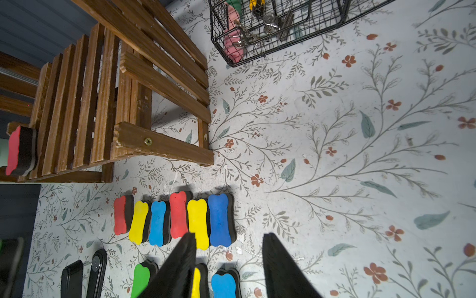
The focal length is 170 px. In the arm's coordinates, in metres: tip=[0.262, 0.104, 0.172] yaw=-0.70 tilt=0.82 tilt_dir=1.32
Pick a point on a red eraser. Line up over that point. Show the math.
Red eraser: pixel (124, 202)
Going straight down, the gripper lands at: (280, 212)
Offset right in the picture ≈ -0.312 m
Offset up in the picture ≈ 0.004 m
Picture right, in the arm's axes = (cos(yaw), sin(yaw)) = (cos(-0.70), sin(-0.70)) = (0.765, -0.644)
Picture up, in the arm's axes = (-sin(yaw), cos(yaw)) = (0.644, 0.765)
Move = offset right * picture right + offset up * picture up = -0.312 * (0.765, -0.644) + 0.004 * (0.644, 0.765) = (-0.236, 0.204) m
Goal = tip + move = (0.262, 0.104) + (-0.236, 0.204) = (0.026, 0.308) m
Length of the move = sqrt((-0.236)^2 + 0.204^2) = 0.312 m
Lined up to begin with (within 0.02 m)? 0.312 >= 0.02, so no
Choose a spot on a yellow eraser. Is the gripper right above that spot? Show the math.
Yellow eraser: pixel (197, 207)
Going straight down, the gripper lands at: (280, 212)
Offset right in the picture ≈ -0.129 m
Offset up in the picture ≈ 0.003 m
Picture right, in the arm's axes = (cos(yaw), sin(yaw)) = (cos(-0.70), sin(-0.70)) = (0.765, -0.644)
Picture up, in the arm's axes = (-sin(yaw), cos(yaw)) = (0.644, 0.765)
Move = offset right * picture right + offset up * picture up = -0.129 * (0.765, -0.644) + 0.003 * (0.644, 0.765) = (-0.097, 0.085) m
Goal = tip + move = (0.262, 0.104) + (-0.097, 0.085) = (0.165, 0.189) m
Length of the move = sqrt((-0.097)^2 + 0.085^2) = 0.129 m
Lined up (within 0.02 m)? 0.129 >= 0.02, so no
